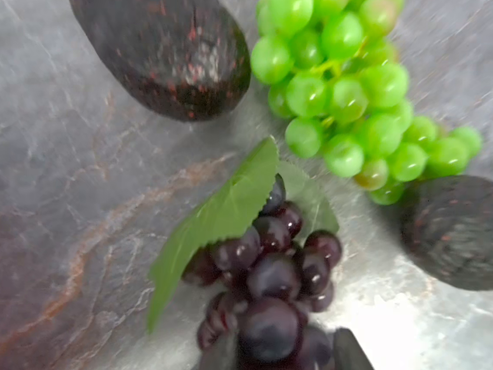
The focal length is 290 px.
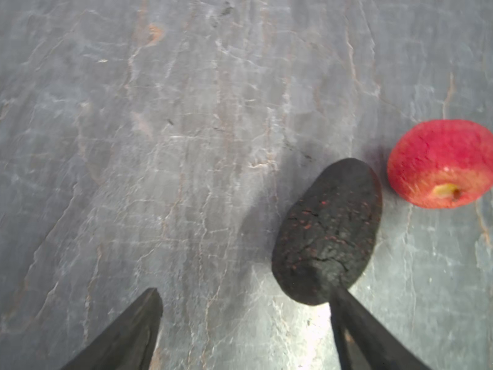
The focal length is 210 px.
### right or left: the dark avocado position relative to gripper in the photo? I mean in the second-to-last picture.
left

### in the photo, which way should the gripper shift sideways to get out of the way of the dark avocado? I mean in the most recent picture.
left

